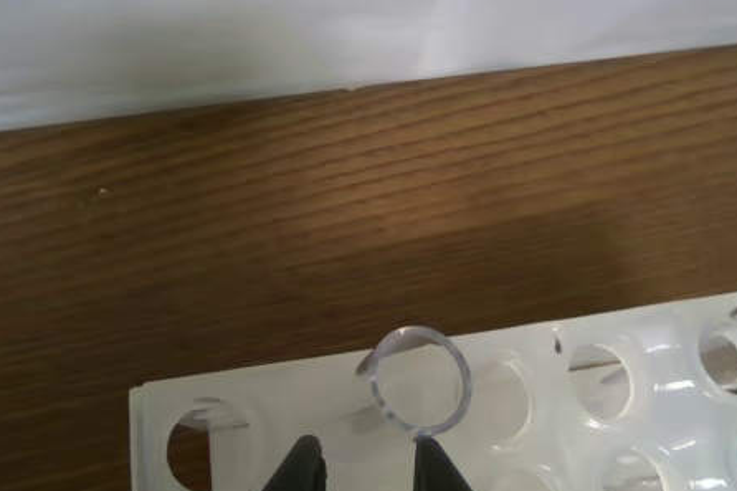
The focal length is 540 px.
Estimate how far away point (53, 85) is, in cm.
21.0
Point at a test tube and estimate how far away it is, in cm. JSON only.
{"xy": [408, 389], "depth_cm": 11.1}
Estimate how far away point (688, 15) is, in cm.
25.2
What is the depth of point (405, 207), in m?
0.229
